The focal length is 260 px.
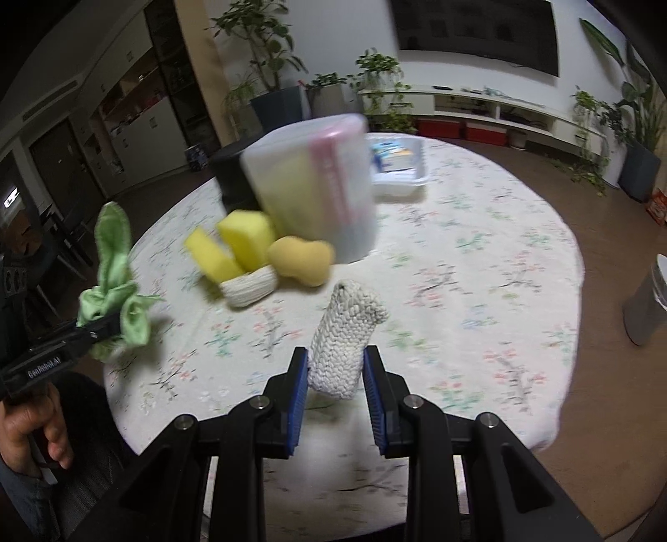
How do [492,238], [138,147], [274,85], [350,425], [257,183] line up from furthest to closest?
1. [138,147]
2. [274,85]
3. [492,238]
4. [257,183]
5. [350,425]

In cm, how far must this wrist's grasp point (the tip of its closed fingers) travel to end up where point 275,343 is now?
8.1

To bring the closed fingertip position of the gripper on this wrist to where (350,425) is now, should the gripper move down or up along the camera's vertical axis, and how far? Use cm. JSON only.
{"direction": "down", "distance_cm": 4.7}

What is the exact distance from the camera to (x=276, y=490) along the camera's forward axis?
11.8 cm

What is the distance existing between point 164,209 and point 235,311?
2130 millimetres

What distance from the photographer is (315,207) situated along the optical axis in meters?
0.20

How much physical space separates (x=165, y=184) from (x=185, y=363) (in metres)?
2.99

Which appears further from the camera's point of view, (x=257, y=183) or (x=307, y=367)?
(x=257, y=183)

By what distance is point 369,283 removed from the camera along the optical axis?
217mm

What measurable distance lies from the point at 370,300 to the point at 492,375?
111mm

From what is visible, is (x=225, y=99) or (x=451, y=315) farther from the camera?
(x=225, y=99)

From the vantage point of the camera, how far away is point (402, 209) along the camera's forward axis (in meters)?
0.28

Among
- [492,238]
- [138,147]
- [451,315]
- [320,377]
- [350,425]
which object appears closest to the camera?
[320,377]

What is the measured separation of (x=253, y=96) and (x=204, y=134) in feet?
2.28

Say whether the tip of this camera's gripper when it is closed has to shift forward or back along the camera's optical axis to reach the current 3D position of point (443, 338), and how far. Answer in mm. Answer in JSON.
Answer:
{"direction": "forward", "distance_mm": 40}

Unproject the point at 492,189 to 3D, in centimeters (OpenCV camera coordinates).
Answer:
(21.8, -13.8, 28.3)

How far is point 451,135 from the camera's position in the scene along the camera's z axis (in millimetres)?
1550

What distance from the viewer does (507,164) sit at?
1.23 m

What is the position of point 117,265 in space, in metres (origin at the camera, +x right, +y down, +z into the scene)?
(-0.177, -0.020, 0.153)

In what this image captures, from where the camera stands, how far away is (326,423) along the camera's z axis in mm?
146

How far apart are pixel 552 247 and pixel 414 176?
213 millimetres

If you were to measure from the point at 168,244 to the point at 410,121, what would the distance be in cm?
178.9

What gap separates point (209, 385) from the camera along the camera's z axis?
17.7cm

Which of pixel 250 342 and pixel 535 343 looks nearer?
pixel 535 343

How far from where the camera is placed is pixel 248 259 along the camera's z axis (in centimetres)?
22.4

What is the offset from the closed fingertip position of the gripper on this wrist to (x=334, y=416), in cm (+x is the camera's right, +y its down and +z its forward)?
(-0.1, 4.4, 1.9)

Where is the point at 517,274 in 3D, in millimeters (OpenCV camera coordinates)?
(167, -13, 188)
